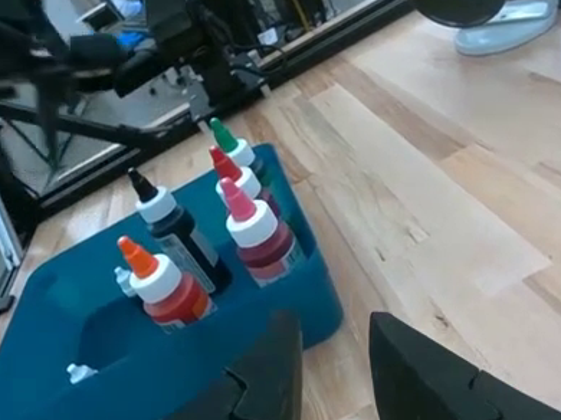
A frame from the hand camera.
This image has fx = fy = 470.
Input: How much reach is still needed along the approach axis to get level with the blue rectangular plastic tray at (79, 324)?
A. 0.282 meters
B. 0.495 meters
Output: A.
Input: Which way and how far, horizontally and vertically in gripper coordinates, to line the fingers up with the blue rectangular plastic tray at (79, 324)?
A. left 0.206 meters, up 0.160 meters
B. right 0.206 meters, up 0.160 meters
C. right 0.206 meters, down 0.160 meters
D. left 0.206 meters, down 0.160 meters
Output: D.
